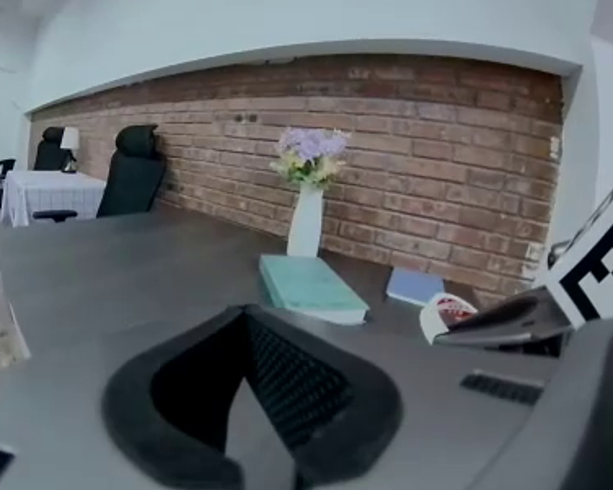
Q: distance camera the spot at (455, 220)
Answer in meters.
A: I'd estimate 0.723 m.
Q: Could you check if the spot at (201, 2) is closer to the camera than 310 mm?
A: no
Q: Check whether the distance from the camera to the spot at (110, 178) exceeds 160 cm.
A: no
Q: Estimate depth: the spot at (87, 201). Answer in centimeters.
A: Roughly 103.8 cm from the viewpoint.
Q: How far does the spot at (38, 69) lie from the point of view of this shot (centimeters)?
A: Roughly 134.4 cm.
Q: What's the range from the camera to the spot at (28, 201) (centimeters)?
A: 72.3 cm, roughly.
